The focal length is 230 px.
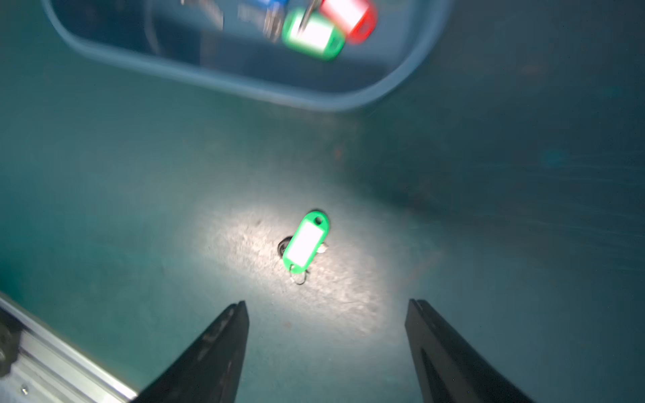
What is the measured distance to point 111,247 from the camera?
9.20 inches

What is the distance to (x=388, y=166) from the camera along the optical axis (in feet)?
0.565

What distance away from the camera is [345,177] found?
17.9 cm

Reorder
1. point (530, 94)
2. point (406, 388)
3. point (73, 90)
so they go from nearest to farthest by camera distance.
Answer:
point (530, 94), point (406, 388), point (73, 90)

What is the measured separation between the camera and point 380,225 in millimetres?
176

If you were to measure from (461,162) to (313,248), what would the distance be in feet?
0.408

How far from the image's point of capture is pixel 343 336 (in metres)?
0.189

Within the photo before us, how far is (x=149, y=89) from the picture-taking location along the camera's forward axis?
211 mm

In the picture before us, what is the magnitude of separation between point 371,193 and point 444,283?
0.083 meters

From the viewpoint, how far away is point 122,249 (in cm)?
23.1

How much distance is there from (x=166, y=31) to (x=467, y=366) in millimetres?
290

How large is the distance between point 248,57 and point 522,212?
23.4 cm

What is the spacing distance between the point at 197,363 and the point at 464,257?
0.173m

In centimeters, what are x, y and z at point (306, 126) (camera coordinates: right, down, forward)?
(-1.2, -5.1, 18.3)

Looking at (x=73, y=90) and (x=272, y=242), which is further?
(x=73, y=90)

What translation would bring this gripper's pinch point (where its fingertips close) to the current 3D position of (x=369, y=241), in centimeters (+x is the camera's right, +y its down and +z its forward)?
(3.3, -1.6, 8.4)

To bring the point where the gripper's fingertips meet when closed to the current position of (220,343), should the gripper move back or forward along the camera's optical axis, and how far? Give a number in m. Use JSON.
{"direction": "back", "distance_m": 0.020}

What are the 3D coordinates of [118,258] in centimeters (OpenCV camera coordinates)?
(-21.0, 6.2, 23.3)

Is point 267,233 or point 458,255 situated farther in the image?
point 267,233

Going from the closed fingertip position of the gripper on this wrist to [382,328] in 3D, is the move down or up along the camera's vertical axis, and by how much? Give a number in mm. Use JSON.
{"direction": "down", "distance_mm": 50}

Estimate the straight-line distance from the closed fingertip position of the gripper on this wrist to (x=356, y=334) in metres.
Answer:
0.111

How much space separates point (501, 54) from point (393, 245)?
0.469 ft

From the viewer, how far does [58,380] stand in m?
0.262

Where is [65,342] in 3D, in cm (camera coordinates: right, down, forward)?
(-29.1, 15.7, 25.7)

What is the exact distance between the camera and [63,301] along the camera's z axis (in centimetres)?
25.3

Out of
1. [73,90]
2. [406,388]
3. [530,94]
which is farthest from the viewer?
[73,90]
